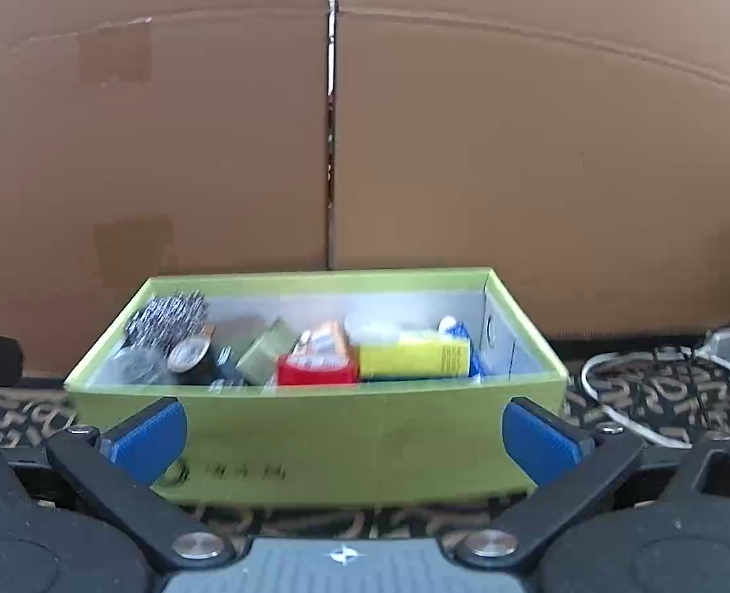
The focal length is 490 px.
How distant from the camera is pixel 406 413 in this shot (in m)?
0.262

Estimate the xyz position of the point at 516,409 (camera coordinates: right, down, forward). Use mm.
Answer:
(37, 27, 113)

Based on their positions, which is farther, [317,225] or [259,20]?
[317,225]

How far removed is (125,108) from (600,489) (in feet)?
1.344

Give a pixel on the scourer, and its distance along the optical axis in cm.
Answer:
(167, 316), 33.2 cm

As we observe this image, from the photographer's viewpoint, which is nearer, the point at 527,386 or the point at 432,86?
the point at 527,386

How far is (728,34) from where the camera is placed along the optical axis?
34.2 cm

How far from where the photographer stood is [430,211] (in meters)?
0.403

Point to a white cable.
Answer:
[650, 396]

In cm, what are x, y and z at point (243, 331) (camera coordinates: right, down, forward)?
(-10.0, 2.9, 40.0)

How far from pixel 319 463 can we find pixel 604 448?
0.717 ft

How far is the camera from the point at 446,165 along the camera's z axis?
0.389m

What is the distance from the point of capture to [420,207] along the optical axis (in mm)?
401

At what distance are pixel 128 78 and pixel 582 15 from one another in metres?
0.384

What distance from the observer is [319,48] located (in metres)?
0.349

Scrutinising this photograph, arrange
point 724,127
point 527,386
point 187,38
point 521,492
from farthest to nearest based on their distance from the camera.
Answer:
point 724,127, point 187,38, point 521,492, point 527,386

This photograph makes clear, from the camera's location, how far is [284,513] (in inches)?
11.06

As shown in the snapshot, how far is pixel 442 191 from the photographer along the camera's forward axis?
0.397 meters

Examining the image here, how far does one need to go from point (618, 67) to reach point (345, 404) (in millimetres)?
361
